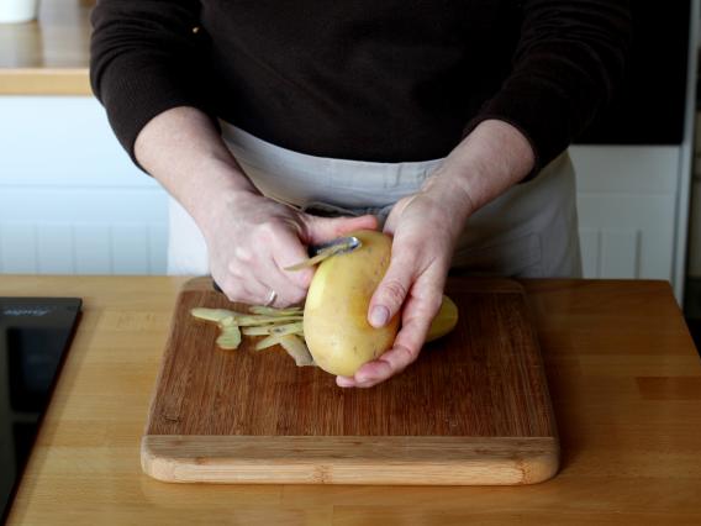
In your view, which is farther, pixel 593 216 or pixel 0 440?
pixel 593 216

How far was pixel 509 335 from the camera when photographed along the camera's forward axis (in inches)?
41.6

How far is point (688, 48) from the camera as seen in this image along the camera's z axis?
1.91m

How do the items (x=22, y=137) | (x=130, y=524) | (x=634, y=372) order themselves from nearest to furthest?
1. (x=130, y=524)
2. (x=634, y=372)
3. (x=22, y=137)

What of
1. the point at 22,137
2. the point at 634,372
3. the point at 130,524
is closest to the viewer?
the point at 130,524

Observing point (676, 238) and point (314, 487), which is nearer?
point (314, 487)

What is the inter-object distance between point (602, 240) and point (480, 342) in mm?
1068

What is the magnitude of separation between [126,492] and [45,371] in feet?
0.67

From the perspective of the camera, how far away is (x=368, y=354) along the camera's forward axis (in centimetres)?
93

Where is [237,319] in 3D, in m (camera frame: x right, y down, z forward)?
(-0.10, 0.05, 1.06)

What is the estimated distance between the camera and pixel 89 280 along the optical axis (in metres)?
1.22

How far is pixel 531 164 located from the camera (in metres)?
1.10

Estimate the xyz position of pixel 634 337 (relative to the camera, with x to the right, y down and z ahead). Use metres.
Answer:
(0.27, 0.07, 1.09)

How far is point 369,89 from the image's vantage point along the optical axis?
1.20m

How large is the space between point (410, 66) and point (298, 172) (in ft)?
0.55

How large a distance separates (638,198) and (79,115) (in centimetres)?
96

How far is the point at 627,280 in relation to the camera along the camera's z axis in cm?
123

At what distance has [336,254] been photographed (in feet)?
3.10

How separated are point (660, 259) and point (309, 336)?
1.29 metres

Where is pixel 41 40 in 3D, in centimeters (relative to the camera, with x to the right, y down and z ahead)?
(-50, -36, 188)

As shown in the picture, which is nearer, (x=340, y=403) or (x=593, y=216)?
(x=340, y=403)

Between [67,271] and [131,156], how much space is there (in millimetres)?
819

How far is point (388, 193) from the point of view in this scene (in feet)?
4.05
